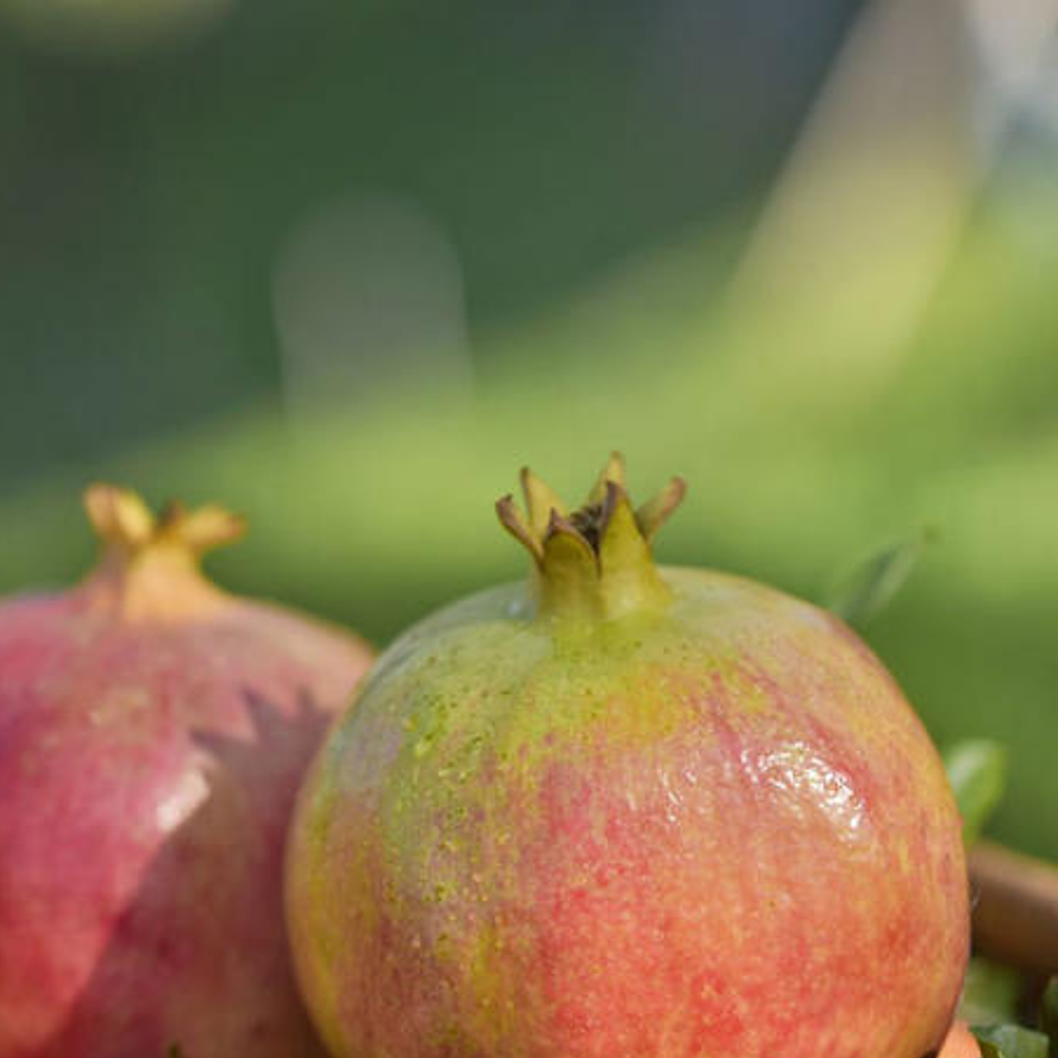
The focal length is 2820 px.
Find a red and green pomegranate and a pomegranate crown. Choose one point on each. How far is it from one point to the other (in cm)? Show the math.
Red and green pomegranate: at (625, 866), depth ≈ 35.5 cm
Pomegranate crown: at (592, 545), depth ≈ 37.7 cm
Difference in the image plane ≈ 4.1 cm
Depth difference = 37.7 - 35.5 = 2.2 cm
Distance = sqrt(difference in the image plane^2 + depth difference^2) = sqrt(4.1^2 + 2.2^2) = 4.7 cm
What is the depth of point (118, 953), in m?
0.414
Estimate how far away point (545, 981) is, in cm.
35.6
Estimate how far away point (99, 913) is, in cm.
41.3
